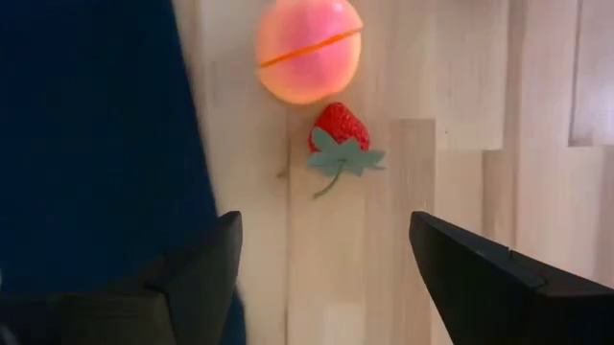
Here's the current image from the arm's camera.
<question>Camera-to-strawberry near (338, 129) range? Report lengths in inches. Number only.</question>
<answer>6.5</answer>
<question>distance camera the point at (506, 265)
Report lengths in inches. Number only.</question>
<answer>2.7</answer>
<question>What's the range from the camera to the point at (224, 139)? Report lengths in inches. Number only.</question>
<answer>7.2</answer>
<question>Could you tell me how far apart the point at (249, 195) and the strawberry near (338, 129) really are? Report lengths in inches. Number only.</question>
<answer>2.6</answer>
<question>Tell me the distance between the camera and the point at (393, 172). Report lengths in inches. Number only.</question>
<answer>7.6</answer>
<question>distance from camera to the point at (249, 195)? Report lengths in inches. Number only.</question>
<answer>7.4</answer>
